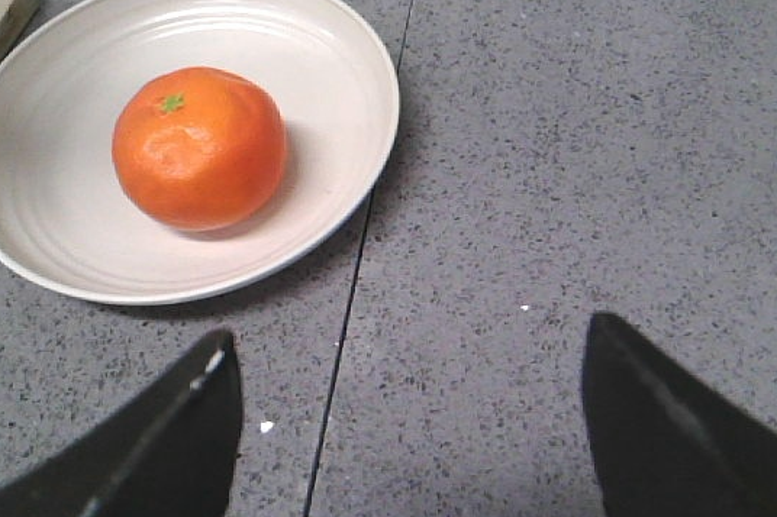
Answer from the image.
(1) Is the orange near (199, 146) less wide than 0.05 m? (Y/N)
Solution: N.
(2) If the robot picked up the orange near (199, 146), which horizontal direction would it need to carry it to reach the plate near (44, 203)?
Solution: Left.
